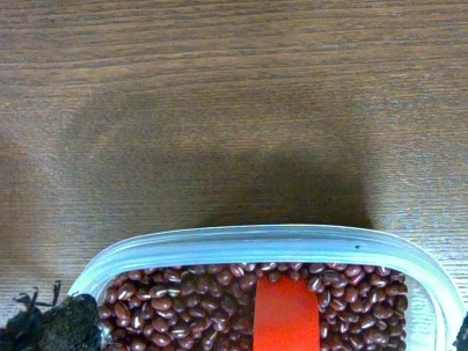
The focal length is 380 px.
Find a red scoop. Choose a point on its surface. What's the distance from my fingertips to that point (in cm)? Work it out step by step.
Where the fingertips would meet: pixel (284, 317), depth ≈ 9.5 cm
Red scoop: pixel (286, 312), depth ≈ 16.2 cm
Forward = object depth − fingertip depth = 16.2 − 9.5 = 6.7 cm
Right of the fingertips ≈ 0.1 cm
Down from the fingertips ≈ 2.3 cm
Total distance = √(forward² + right² + down²) = √(6.7² + 0.1² + 2.3²) = 7.1 cm
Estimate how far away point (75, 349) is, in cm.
8.4
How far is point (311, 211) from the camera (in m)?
0.211
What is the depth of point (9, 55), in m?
0.204
